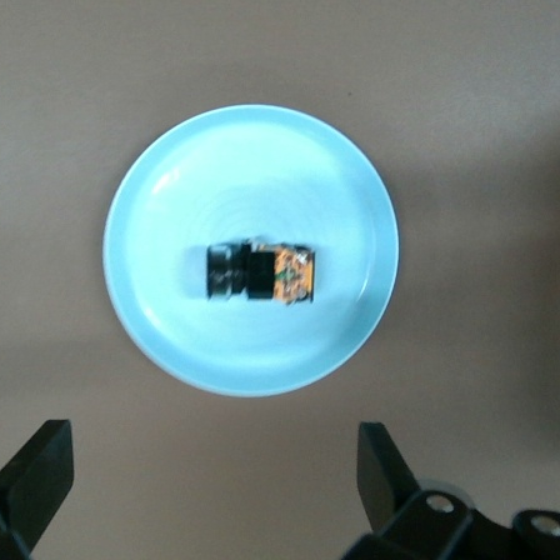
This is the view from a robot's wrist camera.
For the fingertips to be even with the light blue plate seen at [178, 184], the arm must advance 16 cm.
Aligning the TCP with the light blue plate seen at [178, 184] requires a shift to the left.
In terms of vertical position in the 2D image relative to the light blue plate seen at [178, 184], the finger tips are further down.
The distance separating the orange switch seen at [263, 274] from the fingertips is 15 cm.
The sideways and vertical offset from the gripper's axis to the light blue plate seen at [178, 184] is 3 cm to the left and 10 cm up.
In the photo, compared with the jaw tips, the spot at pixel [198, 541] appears lower.
